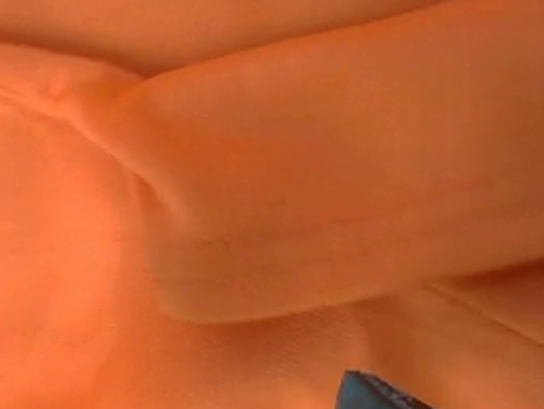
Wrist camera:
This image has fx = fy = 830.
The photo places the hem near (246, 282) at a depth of 18.6cm.
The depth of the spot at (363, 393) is 14.0cm.
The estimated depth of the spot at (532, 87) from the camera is 16.8cm.
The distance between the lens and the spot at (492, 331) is 18.1cm.
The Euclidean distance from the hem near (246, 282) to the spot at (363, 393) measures 5.2cm.
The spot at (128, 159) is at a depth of 18.8cm.
